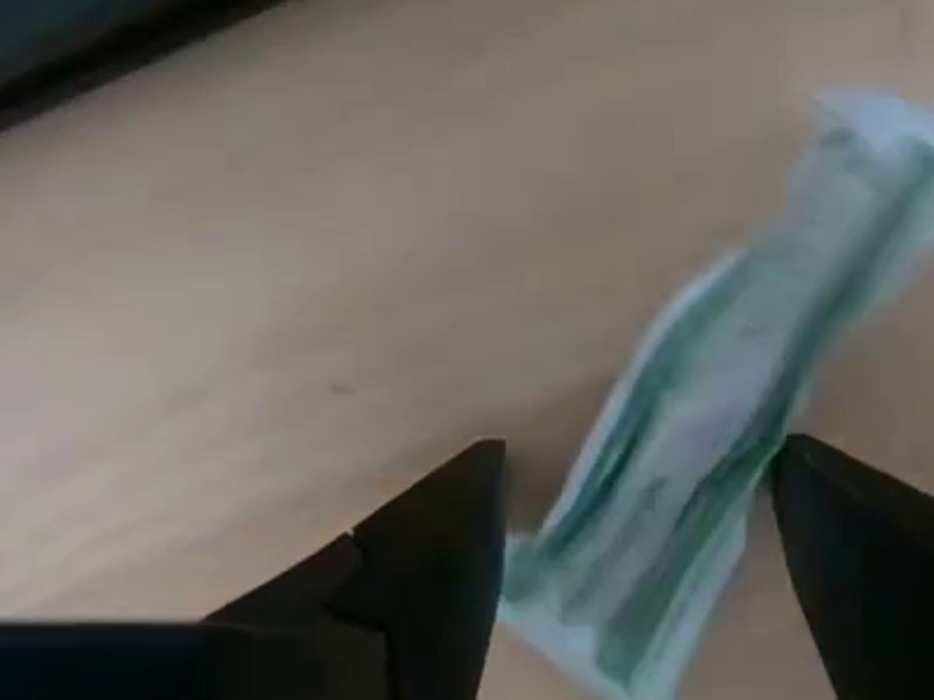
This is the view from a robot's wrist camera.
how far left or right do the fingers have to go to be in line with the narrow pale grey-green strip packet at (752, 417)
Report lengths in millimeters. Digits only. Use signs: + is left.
-17

